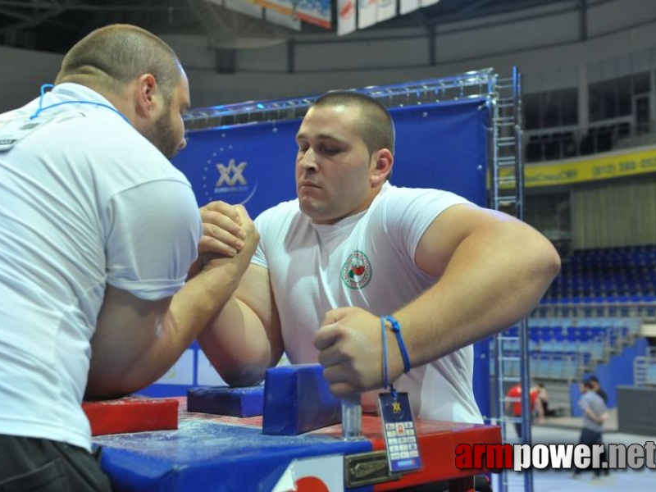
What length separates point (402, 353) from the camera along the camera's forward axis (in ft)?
3.56

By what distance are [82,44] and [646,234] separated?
1861cm

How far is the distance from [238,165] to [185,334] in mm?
2910

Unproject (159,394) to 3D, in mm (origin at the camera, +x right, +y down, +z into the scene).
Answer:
(-1003, 886, 4145)

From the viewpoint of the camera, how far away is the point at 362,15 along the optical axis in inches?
349

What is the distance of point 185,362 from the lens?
4109 mm

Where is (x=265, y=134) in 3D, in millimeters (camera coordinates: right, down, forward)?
(-357, -631, 3968)

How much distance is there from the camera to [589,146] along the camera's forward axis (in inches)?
698

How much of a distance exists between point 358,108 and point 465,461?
1.03m

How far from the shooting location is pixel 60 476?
881mm

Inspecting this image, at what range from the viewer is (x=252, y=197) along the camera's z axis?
156 inches

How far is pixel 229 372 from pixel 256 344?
98 millimetres

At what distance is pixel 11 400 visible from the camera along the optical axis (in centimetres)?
88

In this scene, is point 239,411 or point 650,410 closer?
point 239,411

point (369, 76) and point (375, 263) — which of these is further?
point (369, 76)

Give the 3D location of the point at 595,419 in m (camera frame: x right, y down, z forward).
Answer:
(3.12, 2.02, 8.22)

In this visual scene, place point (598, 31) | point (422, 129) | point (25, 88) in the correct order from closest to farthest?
point (422, 129) < point (25, 88) < point (598, 31)

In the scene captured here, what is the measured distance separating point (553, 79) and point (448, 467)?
1788 cm

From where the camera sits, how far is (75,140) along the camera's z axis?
1.06m

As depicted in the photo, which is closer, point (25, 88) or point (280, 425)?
point (280, 425)

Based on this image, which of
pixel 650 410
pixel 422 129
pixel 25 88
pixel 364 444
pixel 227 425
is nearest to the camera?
pixel 364 444

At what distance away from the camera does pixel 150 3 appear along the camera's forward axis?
1363 centimetres

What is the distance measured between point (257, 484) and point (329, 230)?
1042 mm
